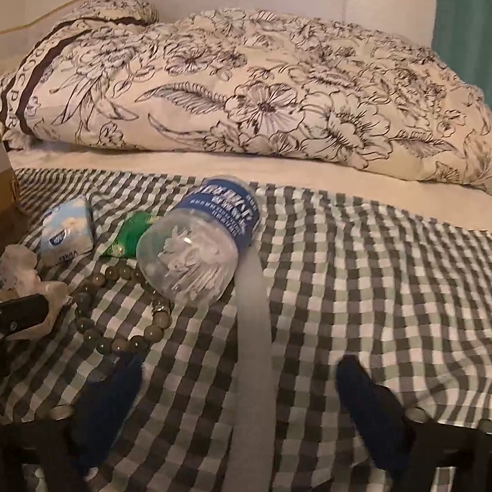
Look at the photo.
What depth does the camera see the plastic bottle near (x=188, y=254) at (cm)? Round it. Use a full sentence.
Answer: The z-distance from the camera to the plastic bottle near (x=188, y=254) is 17cm.
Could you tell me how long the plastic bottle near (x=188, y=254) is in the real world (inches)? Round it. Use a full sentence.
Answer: The estimate for the length of the plastic bottle near (x=188, y=254) is 4in.
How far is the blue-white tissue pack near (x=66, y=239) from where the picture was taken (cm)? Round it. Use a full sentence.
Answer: The blue-white tissue pack near (x=66, y=239) has a depth from the camera of 21cm.
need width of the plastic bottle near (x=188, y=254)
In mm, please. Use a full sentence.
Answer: To fit around the plastic bottle near (x=188, y=254), the fingers should spread 54mm.
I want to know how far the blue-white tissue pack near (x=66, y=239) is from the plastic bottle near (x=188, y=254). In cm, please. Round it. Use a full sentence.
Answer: The estimated distance from the plastic bottle near (x=188, y=254) to the blue-white tissue pack near (x=66, y=239) is 12cm.
